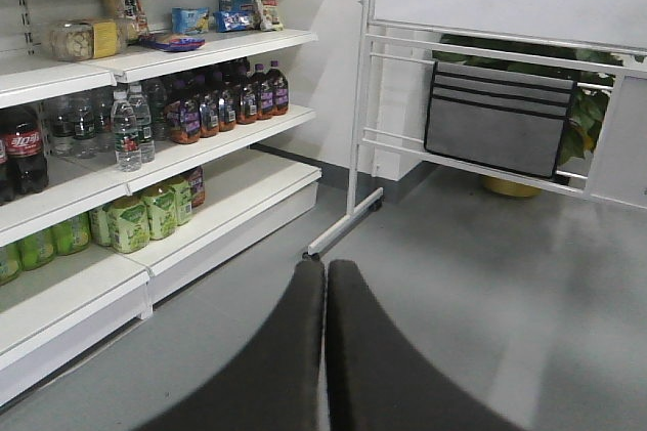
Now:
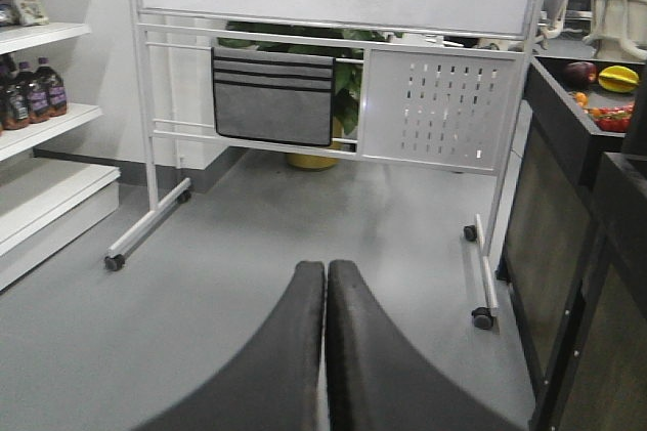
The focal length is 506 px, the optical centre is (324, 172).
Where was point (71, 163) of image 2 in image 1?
[281, 158]
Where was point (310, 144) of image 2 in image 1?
[528, 174]
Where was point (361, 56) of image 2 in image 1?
[607, 82]
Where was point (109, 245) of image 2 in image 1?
[307, 241]
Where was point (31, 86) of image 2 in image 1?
[262, 86]
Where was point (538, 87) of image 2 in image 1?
out of view
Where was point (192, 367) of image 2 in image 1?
hidden
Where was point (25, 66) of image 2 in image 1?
[260, 67]
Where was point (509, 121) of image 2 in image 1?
out of view
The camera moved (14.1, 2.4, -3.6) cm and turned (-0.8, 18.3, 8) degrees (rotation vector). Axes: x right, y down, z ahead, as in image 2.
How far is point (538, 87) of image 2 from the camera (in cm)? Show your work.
Match in image 1: out of view, so can't triangulate
Depth ≈ 132.6 cm
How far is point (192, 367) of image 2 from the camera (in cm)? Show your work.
Match in image 1: hidden, so can't triangulate
Depth ≈ 134.7 cm
